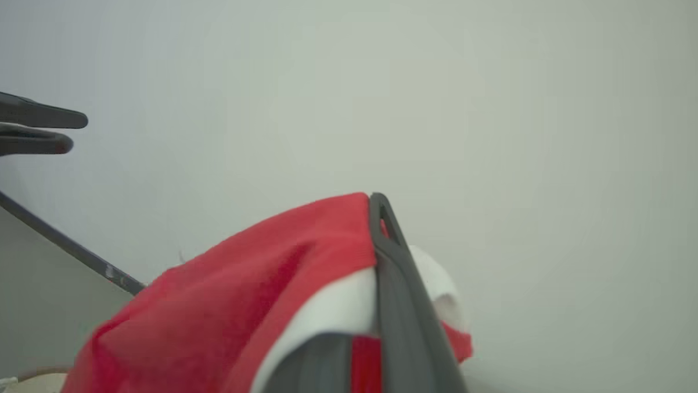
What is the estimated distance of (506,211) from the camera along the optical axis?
18.44 inches

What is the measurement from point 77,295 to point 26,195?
0.309 meters

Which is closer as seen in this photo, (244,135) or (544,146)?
(544,146)

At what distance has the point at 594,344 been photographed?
476mm

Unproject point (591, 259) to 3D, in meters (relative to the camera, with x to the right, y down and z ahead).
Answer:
(0.387, 0.101, 0.450)

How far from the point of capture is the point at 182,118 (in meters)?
0.587

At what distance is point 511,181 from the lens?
456 mm

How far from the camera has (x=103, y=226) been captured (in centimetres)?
70.3

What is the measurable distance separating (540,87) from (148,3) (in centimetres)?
72.1

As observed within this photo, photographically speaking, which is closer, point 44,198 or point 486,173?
point 486,173

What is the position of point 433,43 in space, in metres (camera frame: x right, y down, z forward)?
(0.130, -0.235, 0.436)

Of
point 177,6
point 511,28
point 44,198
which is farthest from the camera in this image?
point 44,198

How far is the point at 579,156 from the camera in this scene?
0.422 metres

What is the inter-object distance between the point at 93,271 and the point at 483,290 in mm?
934

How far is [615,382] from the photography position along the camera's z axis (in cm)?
48.0

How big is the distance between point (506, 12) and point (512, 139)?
18.3 cm

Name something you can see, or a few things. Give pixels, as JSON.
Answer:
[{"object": "jersey", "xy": [242, 292]}]

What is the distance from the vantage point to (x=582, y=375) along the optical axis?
19.42 inches
